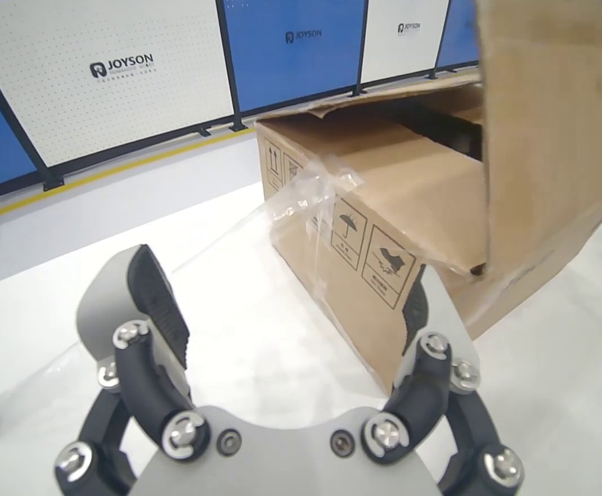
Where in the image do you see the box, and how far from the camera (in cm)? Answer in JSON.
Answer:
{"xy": [324, 272], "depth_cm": 24.8}

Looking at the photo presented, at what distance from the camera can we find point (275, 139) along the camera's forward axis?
24.3 cm

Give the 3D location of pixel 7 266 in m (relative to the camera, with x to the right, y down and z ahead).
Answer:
(-1.485, 0.093, 1.198)

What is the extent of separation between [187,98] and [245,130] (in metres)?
0.537

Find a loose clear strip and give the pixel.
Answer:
(32,384)

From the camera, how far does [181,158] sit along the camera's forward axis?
2.008 metres

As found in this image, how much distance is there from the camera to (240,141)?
220.5cm

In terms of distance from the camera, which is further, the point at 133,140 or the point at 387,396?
the point at 133,140

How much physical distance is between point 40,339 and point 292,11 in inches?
106.75

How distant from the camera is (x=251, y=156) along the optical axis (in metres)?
2.041

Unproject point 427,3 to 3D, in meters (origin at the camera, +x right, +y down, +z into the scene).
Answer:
(1.331, -2.589, 2.762)

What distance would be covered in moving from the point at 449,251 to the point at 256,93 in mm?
2632

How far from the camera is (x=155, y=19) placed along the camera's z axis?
64.32 inches

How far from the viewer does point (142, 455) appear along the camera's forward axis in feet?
0.646

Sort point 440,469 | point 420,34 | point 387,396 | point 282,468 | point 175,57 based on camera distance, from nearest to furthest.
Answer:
point 282,468, point 440,469, point 387,396, point 175,57, point 420,34

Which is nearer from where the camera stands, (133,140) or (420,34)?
(133,140)

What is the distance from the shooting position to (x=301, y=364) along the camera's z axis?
0.253m

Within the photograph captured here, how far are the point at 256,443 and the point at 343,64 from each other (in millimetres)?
3242

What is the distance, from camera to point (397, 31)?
278.7cm
